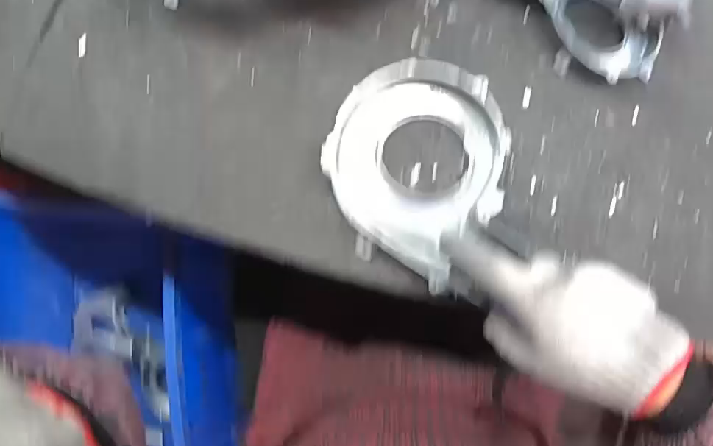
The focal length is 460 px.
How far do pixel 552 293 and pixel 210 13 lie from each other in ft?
1.324

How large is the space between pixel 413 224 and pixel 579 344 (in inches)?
7.24

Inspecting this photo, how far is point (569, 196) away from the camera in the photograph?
15.42 inches

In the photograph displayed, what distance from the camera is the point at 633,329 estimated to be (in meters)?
0.243

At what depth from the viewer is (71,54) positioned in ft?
1.352

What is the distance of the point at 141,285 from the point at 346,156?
2.096 ft

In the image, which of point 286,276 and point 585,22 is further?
point 286,276

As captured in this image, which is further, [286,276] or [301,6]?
[286,276]

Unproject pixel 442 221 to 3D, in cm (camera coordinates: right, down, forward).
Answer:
(7.5, -0.1, 39.0)

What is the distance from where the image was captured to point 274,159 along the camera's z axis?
1.328 feet

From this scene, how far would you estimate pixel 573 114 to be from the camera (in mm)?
396

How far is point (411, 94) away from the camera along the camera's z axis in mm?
395

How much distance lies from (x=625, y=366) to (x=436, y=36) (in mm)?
335

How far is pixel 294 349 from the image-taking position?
1.813ft

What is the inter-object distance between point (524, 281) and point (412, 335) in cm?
28.1

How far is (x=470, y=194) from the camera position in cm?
38.9

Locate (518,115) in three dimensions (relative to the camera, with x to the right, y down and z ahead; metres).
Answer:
(0.151, -0.100, 0.398)

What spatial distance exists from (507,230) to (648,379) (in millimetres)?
187

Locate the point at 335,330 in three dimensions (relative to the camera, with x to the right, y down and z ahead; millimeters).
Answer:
(-28, 135, 560)

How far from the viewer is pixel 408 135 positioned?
39.5 cm
